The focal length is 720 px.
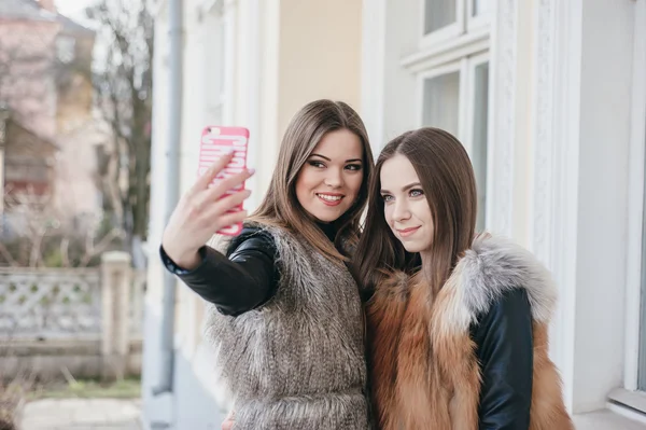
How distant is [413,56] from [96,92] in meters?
11.7

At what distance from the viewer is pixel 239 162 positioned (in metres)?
1.09

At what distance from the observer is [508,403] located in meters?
1.28

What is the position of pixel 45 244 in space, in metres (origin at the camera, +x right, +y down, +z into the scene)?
(-4.75, 0.50, 12.28)

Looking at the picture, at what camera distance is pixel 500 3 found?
203cm

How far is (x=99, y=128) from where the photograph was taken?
14203mm

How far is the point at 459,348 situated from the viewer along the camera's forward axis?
1.32 meters

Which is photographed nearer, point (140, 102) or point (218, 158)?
point (218, 158)

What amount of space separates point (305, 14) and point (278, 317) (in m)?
1.88

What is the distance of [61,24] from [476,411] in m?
13.0

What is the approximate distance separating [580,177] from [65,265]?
1148 cm

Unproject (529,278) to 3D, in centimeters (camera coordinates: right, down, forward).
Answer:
(38, 12, 133)

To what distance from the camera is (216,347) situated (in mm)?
1570

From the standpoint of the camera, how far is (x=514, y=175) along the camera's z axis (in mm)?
1952

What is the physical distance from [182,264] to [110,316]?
29.4ft

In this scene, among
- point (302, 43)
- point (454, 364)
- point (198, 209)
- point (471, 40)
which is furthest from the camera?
point (302, 43)

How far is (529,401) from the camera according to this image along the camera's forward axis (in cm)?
130

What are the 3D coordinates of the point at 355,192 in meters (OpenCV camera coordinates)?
(0.08, -0.05, 1.67)

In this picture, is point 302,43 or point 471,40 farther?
point 302,43

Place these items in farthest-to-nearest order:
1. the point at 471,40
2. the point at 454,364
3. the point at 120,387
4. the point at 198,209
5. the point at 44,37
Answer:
the point at 44,37 > the point at 120,387 > the point at 471,40 > the point at 454,364 > the point at 198,209

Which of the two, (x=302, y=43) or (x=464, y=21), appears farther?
(x=302, y=43)

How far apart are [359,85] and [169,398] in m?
3.47

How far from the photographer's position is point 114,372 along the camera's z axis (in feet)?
31.4
